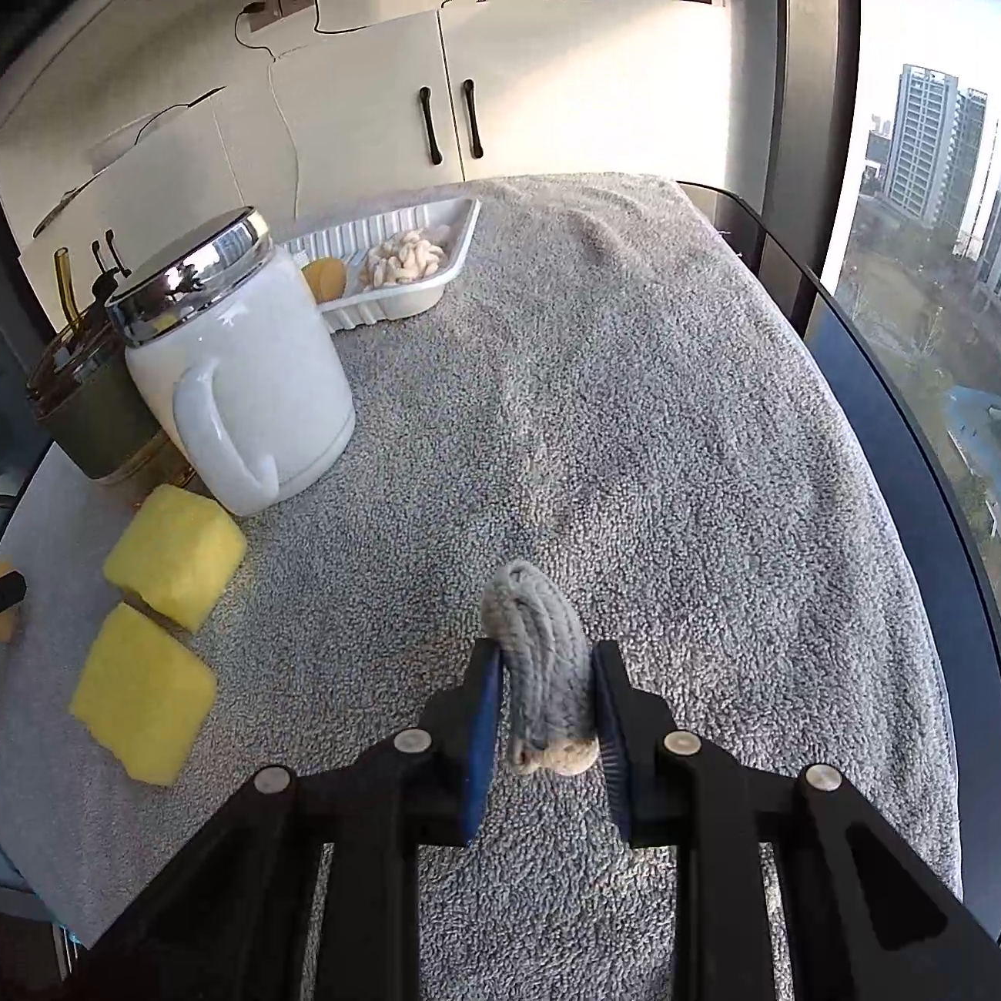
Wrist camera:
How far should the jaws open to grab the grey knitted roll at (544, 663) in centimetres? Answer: The grey knitted roll at (544, 663) is roughly 2 centimeters across.
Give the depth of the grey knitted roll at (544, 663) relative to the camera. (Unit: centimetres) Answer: Measured from the camera, the grey knitted roll at (544, 663) is 11 centimeters away.
